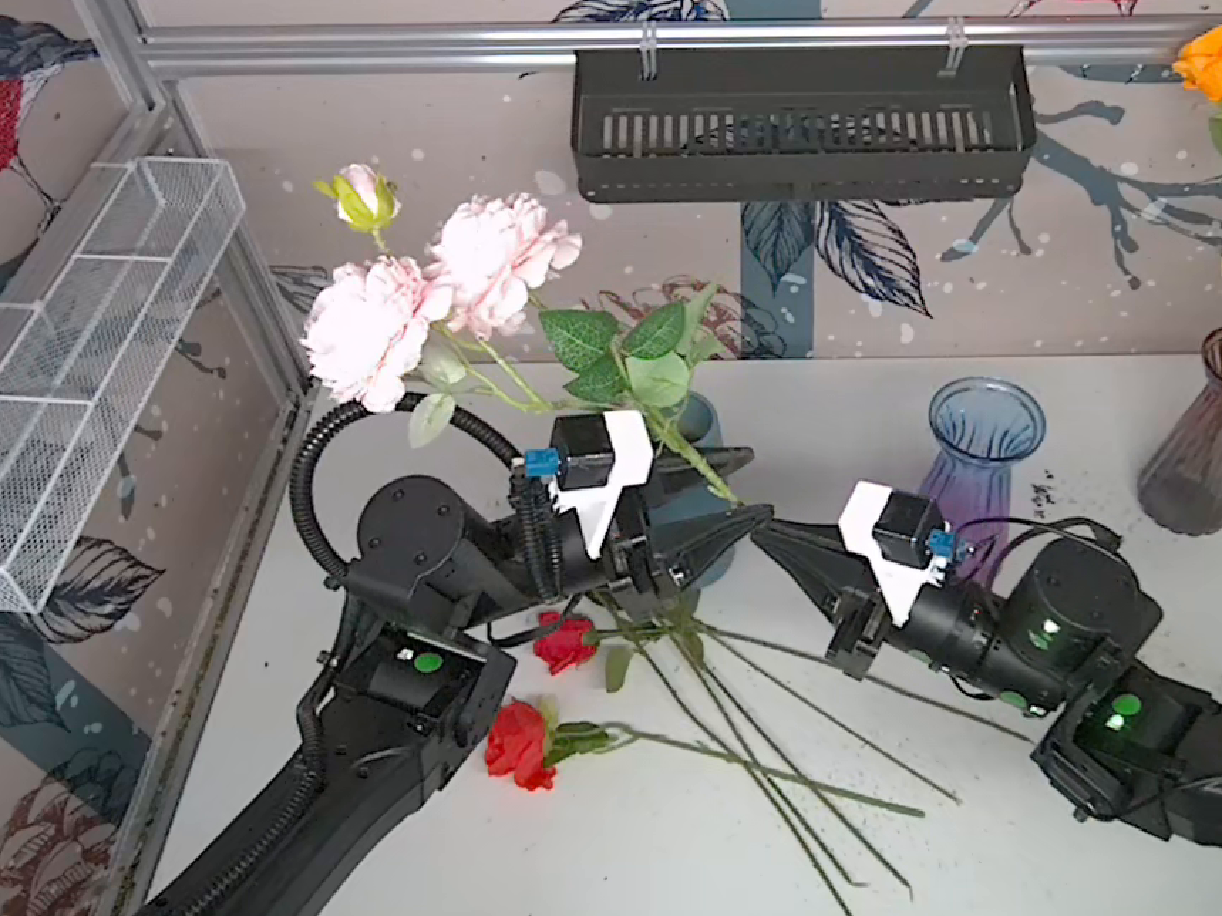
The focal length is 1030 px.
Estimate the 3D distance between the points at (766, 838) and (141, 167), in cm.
81.2
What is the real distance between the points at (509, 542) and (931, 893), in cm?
48.9
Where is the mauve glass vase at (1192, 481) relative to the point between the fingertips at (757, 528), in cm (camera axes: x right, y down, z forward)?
45.6, -2.0, 40.8
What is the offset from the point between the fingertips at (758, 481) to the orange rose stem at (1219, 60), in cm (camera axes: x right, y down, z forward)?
41.0, -36.2, 27.9
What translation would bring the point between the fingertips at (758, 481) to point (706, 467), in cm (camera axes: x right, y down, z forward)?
-3.2, -0.9, -1.1
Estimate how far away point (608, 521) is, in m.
0.563
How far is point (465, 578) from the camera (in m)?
0.532
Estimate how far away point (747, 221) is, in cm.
115.4
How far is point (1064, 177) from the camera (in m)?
1.115
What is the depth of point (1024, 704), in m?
0.606
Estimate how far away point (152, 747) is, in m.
0.990
